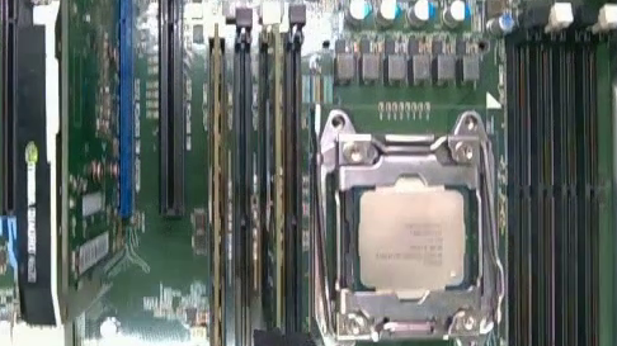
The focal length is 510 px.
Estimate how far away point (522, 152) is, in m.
0.207
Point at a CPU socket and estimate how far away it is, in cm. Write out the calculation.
Pixel: (406, 262)
Edges: (407, 134), (407, 339)
Apparent span = 339 - 134 = 205 px
True span ≈ 8.3 cm
Distance = focal length * true span / apparent span = 510 * 8.3 / 205 = 20.6 cm
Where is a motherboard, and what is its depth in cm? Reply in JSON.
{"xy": [166, 119], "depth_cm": 20.1}
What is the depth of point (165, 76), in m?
0.200
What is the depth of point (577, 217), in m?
0.209
